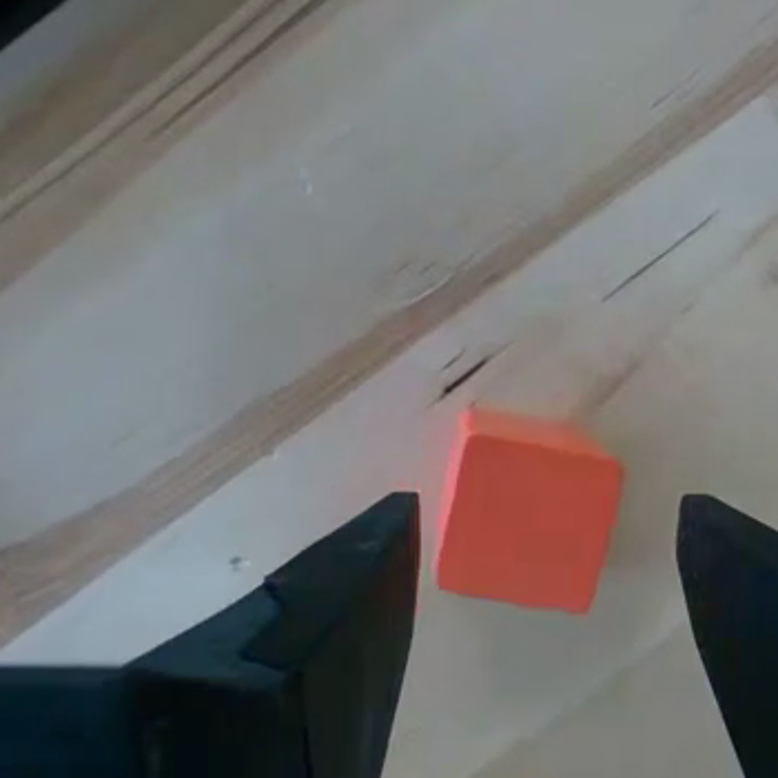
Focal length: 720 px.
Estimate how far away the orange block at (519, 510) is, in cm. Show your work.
Physical size ≈ 3.0 cm
Endpoints: (445, 496), (610, 528)
Apparent size = √((610 − 445)² + (528 − 496)²) = 168 px
Depth = focal length × physical size ÷ apparent size = 720 × 3.0 ÷ 168 = 12.9 cm
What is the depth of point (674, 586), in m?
0.163
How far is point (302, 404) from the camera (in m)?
0.155
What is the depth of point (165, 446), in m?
0.155
